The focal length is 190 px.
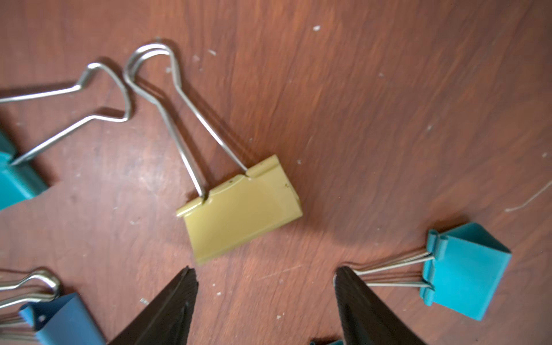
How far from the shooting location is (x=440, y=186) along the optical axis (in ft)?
0.33

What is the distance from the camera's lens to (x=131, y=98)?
75 mm

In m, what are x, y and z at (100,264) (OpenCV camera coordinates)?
(-0.091, 0.049, 0.106)

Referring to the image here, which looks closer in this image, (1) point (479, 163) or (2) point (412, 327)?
(1) point (479, 163)

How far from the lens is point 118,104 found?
0.07m

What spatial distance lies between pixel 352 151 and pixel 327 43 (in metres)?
0.04

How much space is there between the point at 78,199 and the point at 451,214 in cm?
19.1

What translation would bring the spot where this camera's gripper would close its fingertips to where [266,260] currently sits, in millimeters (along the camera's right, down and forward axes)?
(-1, -2, 17)

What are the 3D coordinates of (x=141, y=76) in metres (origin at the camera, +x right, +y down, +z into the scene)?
(-0.047, -0.032, 0.072)

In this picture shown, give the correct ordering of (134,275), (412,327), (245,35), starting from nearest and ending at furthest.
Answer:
(245,35), (134,275), (412,327)

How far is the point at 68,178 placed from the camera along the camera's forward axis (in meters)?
0.09

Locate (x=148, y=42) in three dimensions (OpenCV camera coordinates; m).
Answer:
(-0.042, -0.042, 0.068)

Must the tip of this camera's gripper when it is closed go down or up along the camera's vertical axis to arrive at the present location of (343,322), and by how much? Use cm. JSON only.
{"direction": "down", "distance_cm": 2.0}

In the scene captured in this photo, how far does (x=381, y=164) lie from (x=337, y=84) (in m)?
0.04

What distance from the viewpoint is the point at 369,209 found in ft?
0.34

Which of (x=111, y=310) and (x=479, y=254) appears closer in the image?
(x=479, y=254)

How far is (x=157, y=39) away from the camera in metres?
0.07

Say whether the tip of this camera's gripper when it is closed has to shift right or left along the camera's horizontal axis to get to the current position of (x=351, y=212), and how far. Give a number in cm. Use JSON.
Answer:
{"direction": "right", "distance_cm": 4.4}

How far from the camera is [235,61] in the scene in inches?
2.84

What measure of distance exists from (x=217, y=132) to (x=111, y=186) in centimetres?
5.5

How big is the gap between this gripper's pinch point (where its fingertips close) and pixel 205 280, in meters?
0.04

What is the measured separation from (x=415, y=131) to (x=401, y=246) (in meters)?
0.07

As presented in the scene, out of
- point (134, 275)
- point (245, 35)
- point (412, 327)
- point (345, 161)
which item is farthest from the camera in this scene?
point (412, 327)

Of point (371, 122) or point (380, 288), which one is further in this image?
point (380, 288)

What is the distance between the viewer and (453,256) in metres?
0.10

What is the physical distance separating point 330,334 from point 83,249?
0.552 feet

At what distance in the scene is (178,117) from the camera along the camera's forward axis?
0.258 feet
